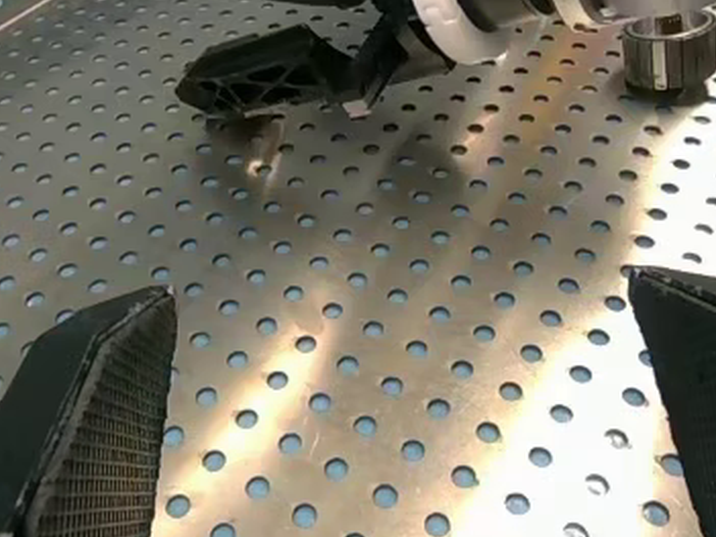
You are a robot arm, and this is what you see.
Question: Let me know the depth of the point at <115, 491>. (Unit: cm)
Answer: ~8.1 cm.

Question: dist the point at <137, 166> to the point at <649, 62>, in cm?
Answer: ~21.2 cm.

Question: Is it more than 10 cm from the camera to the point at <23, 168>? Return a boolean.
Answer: True

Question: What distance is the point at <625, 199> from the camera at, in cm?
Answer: ~29.5 cm.

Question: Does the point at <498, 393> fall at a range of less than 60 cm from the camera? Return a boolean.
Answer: True

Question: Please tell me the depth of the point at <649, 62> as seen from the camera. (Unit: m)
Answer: ~0.324 m.

